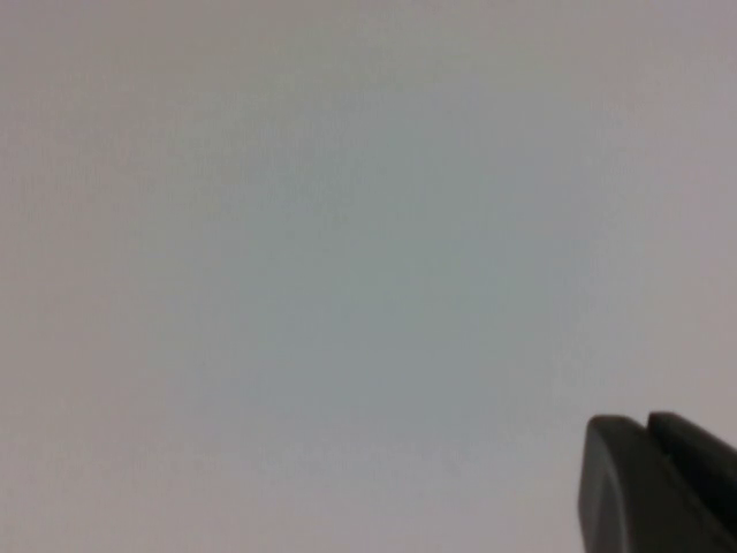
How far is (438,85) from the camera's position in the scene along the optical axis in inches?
14.11

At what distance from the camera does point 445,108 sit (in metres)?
0.360

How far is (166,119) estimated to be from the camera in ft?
1.170

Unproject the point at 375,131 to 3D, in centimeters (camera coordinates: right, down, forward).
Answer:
(0.6, -8.0, 36.0)

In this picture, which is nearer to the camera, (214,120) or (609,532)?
(609,532)

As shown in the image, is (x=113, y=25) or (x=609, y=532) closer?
(x=609, y=532)

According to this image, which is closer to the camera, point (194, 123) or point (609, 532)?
point (609, 532)

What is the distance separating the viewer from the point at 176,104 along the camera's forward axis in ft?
1.167

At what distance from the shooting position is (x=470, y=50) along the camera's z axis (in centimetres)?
35.7

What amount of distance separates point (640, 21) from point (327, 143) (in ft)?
0.564

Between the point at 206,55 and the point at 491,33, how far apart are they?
0.475 feet

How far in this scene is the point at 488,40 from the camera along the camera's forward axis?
35.7cm

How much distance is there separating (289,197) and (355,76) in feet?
0.230

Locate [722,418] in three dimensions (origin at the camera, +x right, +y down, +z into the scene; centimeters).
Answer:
(19.1, 7.1, 37.5)

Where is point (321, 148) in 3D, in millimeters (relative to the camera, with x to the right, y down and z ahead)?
(-22, -71, 360)

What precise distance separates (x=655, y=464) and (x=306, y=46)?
1.008 feet

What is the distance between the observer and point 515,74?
35.9 cm

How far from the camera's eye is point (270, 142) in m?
0.359

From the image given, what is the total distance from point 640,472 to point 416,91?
0.972 feet

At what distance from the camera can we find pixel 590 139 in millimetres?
365

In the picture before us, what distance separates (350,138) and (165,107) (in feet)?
0.313
